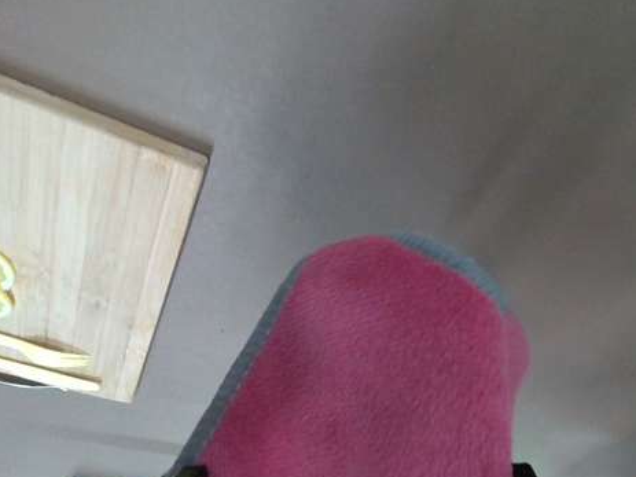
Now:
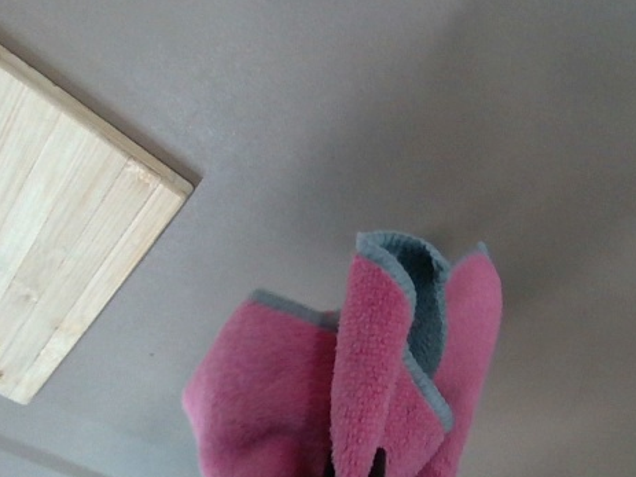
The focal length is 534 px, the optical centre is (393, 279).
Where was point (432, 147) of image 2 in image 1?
[425, 46]
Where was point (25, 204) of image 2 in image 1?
[65, 217]
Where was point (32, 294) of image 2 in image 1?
[100, 301]
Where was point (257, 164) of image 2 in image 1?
[260, 116]
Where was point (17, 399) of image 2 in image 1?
[121, 399]
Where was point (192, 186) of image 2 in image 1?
[207, 157]
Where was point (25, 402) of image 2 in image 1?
[129, 400]
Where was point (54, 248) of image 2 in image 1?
[103, 252]
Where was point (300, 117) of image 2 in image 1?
[285, 55]
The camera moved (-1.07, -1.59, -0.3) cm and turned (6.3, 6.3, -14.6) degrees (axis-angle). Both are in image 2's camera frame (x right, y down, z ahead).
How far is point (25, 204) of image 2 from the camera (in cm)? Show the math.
Same point in image 1: (65, 217)
Lens distortion: small
Without the rotation = (65, 217) rotated by (-6.3, -6.3, 14.6) degrees = (6, 180)
Shift in y = 180 − 204 = -24 px
Pixels from centre = 180 − 279 = -99 px
Depth = (focal length × move down − pixels from centre × move ahead) ÷ shift = (534 × (-1.59) − (-99) × (-0.3)) ÷ (-24) = (-849.06 − 29.7) ÷ (-24) = -878.76 ÷ (-24) = 36.6 cm
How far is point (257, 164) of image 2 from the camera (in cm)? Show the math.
Same point in image 1: (260, 116)
Lens distortion: small
Without the rotation = (260, 116) rotated by (-6.3, -6.3, 14.6) degrees = (240, 139)
Shift in y = 139 − 164 = -25 px
Pixels from centre = 139 − 279 = -140 px
Depth = (focal length × move down − pixels from centre × move ahead) ÷ shift = (534 × (-1.59) − (-140) × (-0.3)) ÷ (-25) = (-849.06 − 42) ÷ (-25) = -891.06 ÷ (-25) = 35.6 cm
